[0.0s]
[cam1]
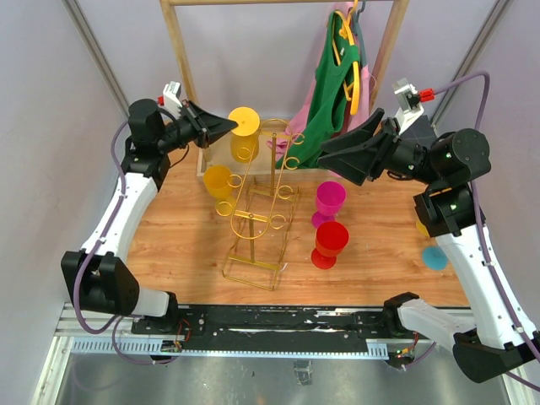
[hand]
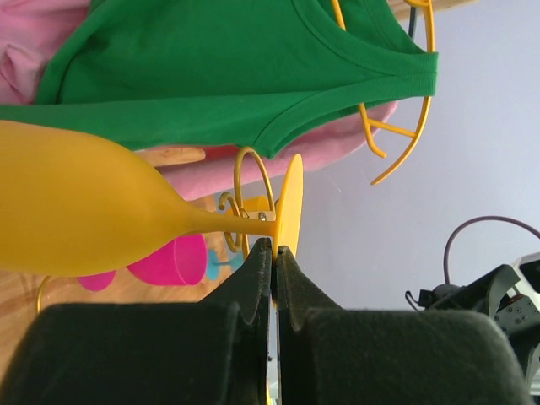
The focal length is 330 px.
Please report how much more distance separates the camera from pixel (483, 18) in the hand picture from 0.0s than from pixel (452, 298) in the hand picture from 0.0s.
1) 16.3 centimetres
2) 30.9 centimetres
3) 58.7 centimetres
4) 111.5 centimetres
2
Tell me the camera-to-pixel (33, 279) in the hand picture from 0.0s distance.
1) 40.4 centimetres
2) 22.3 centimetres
1
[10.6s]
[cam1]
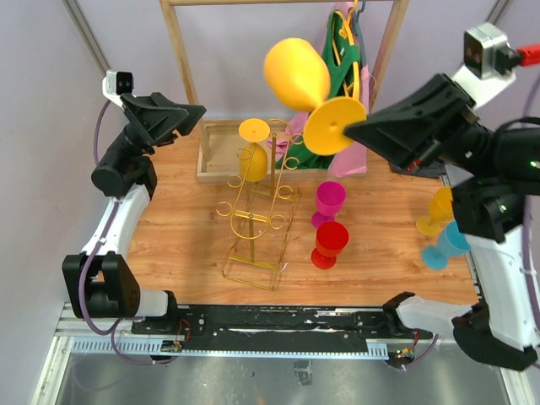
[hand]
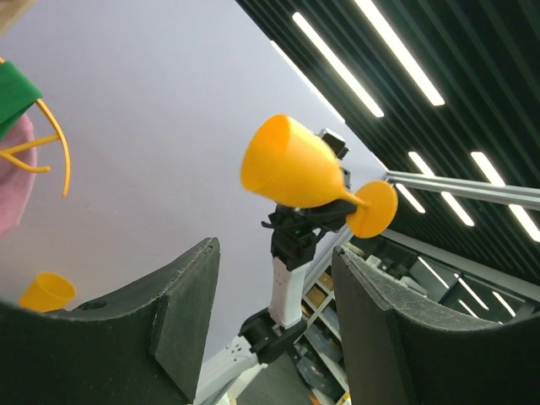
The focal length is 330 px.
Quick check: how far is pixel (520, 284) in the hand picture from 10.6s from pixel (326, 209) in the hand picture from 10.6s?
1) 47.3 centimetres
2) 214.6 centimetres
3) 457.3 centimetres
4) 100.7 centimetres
3
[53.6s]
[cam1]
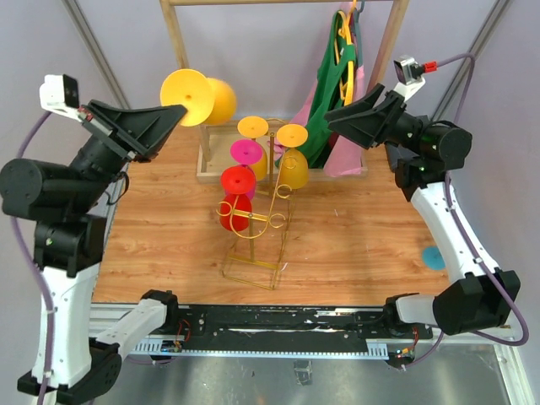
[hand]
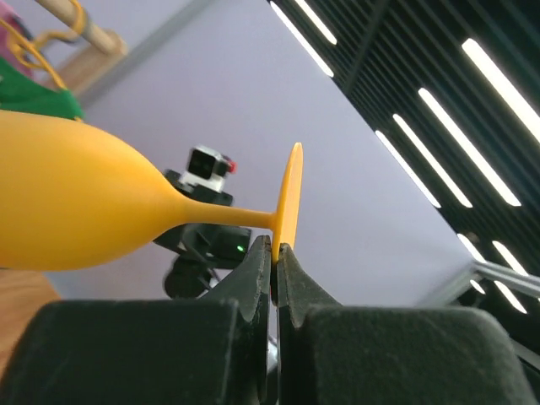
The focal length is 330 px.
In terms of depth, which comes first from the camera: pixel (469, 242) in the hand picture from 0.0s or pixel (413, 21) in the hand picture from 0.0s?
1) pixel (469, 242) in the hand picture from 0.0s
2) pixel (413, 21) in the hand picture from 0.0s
2
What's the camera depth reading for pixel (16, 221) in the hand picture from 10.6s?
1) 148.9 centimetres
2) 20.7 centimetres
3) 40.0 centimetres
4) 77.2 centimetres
3
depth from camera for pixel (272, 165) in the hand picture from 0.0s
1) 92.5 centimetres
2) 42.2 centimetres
2
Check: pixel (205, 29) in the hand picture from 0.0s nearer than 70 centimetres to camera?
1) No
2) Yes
2
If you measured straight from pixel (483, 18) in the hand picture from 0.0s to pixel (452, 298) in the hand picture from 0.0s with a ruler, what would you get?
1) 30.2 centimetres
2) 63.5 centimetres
2
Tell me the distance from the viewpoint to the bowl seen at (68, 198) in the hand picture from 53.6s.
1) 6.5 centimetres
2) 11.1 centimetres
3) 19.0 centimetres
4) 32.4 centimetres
2
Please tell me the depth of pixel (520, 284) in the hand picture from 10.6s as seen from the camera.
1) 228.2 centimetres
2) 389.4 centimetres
2
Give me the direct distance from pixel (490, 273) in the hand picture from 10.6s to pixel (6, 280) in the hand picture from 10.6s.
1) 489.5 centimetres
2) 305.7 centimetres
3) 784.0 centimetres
1
